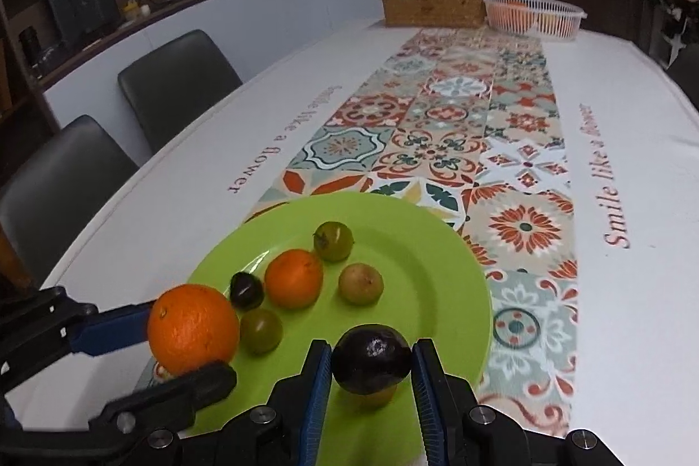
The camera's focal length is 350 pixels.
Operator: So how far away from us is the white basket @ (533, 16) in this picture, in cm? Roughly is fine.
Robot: Maybe 60 centimetres.
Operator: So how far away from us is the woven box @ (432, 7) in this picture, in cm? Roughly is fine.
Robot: Maybe 69 centimetres.
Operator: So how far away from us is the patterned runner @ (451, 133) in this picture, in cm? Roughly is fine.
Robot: Maybe 36 centimetres.
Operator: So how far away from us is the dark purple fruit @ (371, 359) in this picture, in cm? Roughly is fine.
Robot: Maybe 11 centimetres.
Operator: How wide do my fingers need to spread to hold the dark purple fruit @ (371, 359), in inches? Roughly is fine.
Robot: Just about 1 inch.
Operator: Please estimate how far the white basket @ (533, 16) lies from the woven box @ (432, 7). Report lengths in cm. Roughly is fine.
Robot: Around 25 centimetres.
